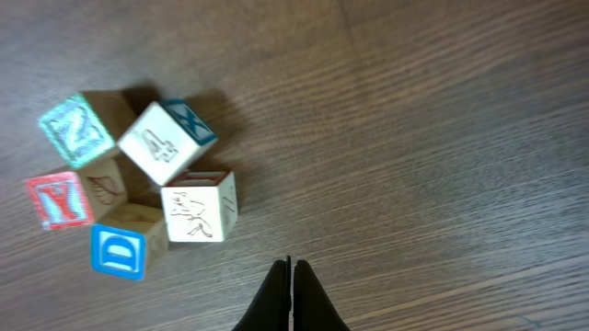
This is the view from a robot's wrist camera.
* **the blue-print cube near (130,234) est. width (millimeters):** 41
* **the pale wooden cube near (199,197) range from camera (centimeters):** 15
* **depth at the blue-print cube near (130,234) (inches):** 6
